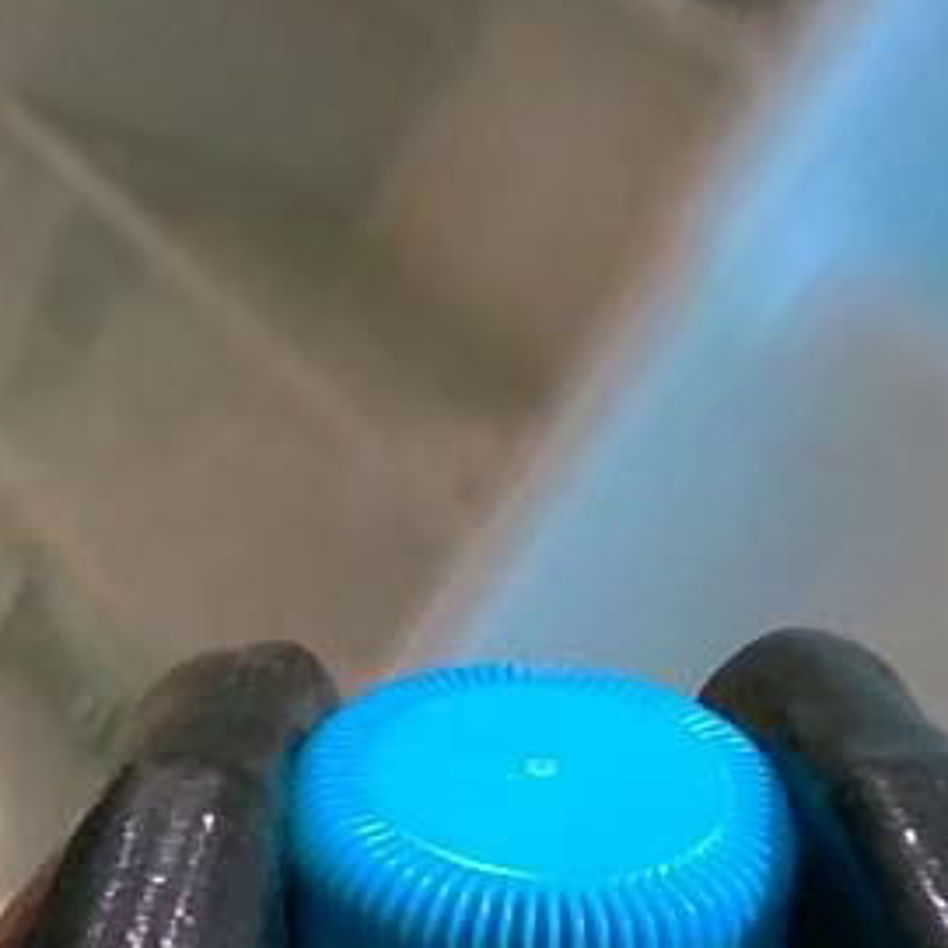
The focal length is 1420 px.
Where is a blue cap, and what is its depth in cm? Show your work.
Location: (547, 858)
Opposite edges: (299, 911), (781, 911)
Span in pixels = 781 − 299 = 482 px
Real span ≈ 2.5 cm
Depth = focal length × real span ÷ span in pixels = 1420 × 2.5 ÷ 482 = 7.4 cm
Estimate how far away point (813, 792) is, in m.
0.076
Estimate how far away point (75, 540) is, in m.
0.619
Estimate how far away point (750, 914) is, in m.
0.072
